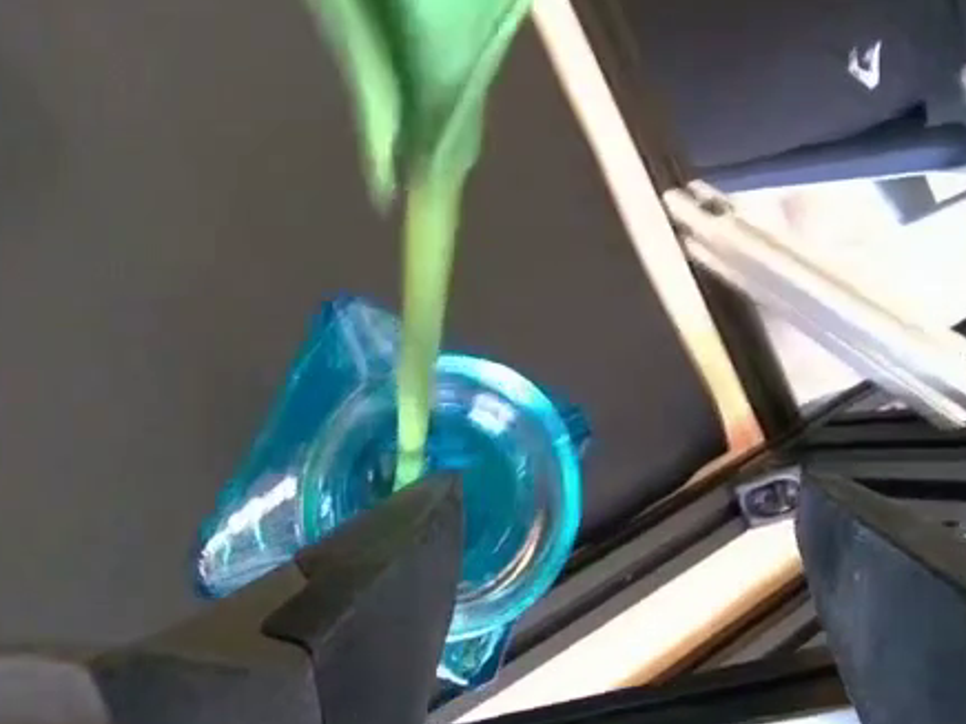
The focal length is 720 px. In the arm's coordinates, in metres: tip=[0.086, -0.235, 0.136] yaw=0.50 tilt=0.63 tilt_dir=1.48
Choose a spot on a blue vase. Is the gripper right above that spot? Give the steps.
Blue vase: at (315, 472)
Going straight down, the gripper lands at: (451, 503)
Error right in the image ~ -0.045 m
Error up in the image ~ 0.007 m
Image right, in the arm's axes = (cos(yaw), sin(yaw)) = (cos(0.50), sin(0.50)) = (0.878, 0.479)
Image up, in the arm's axes = (-sin(yaw), cos(yaw)) = (-0.479, 0.878)
Move = error right * image right + error up * image up = -0.045 * (0.878, 0.479) + 0.007 * (-0.479, 0.878) = (-0.043, -0.015) m
New position = tip + move = (0.086, -0.235) + (-0.043, -0.015) = (0.043, -0.250) m
Distance to move = sqrt((-0.043)**2 + (-0.015)**2) = 0.046 m
Lined up (within 0.02 m)? 0.046 >= 0.02, so no
